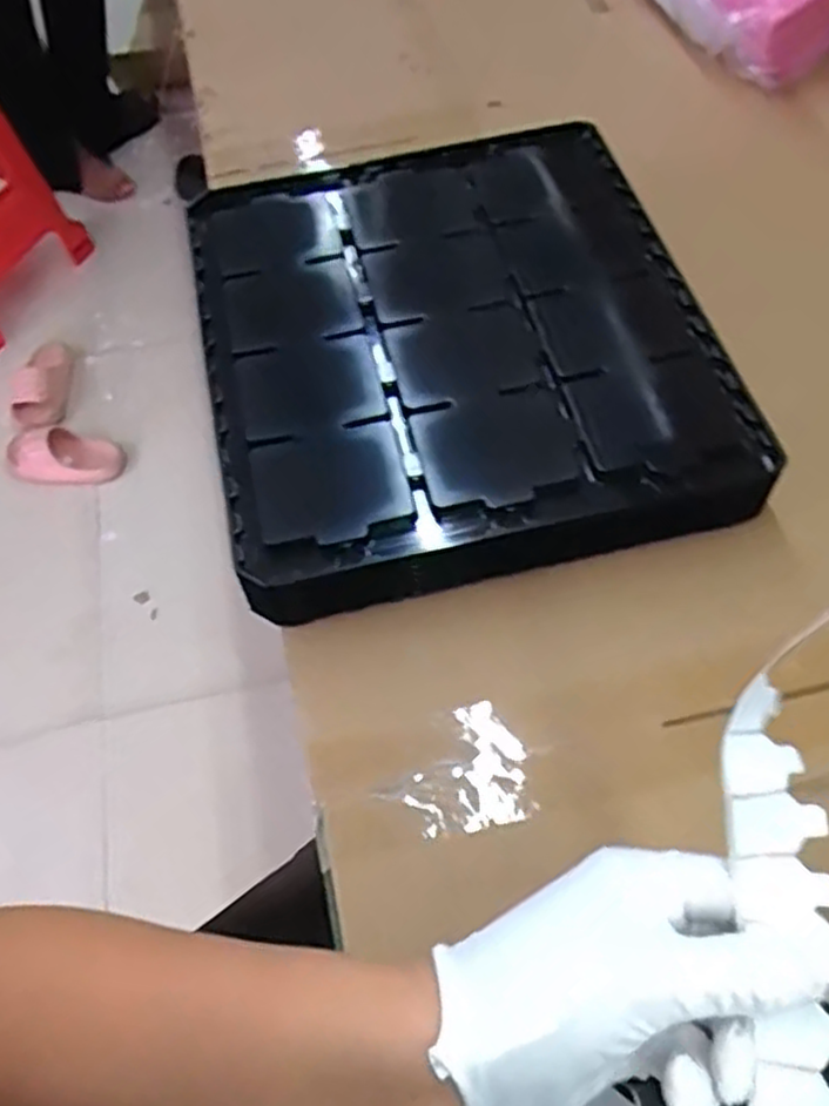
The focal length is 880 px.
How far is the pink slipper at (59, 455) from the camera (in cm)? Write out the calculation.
Edges: (6, 455), (126, 455)
Real size across the line of sight ≈ 21.6 cm
Size in the image = 126 − 6 = 120 px
Distance = focal length × real size ÷ size in the image = 880 × 21.6 ÷ 120 = 158.4 cm
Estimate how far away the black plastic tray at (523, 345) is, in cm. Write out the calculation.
Edges: (234, 568), (779, 442)
Real size across the line of sight ≈ 41.3 cm
Size in the image = √((779 − 234)² + (568 − 442)²) = 559 px
Distance = focal length × real size ÷ size in the image = 880 × 41.3 ÷ 559 = 65.0 cm
